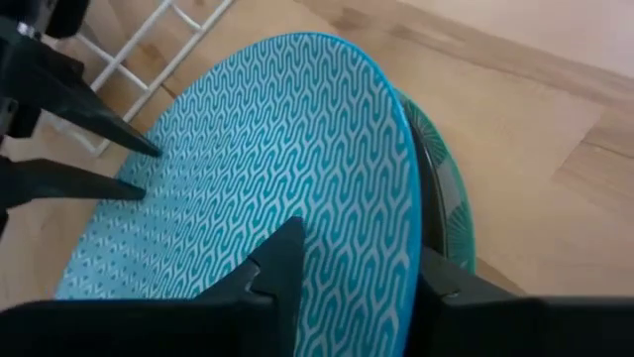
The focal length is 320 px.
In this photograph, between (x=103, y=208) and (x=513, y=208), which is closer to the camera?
(x=513, y=208)

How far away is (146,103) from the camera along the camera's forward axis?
0.922 feet

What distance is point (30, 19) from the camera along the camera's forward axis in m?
0.162

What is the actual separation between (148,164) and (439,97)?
0.577ft

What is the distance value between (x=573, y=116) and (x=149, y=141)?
0.217m

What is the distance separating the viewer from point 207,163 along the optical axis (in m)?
0.173

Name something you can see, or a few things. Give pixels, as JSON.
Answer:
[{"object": "teal plate", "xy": [451, 202]}]

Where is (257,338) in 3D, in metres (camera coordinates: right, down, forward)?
(-0.008, 0.023, 0.046)

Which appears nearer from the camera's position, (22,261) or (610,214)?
(610,214)

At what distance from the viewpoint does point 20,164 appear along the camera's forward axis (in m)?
0.170

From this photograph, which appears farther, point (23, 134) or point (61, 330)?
point (23, 134)

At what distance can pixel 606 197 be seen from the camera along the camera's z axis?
0.397ft

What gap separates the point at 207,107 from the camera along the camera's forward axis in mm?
183

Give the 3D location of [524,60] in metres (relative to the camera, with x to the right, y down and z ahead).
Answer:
(0.101, -0.056, 0.154)

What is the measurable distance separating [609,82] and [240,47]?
0.749 ft

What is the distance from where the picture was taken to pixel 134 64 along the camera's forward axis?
1.044 ft

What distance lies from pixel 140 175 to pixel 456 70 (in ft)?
0.641

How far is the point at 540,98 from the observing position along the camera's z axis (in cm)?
14.5
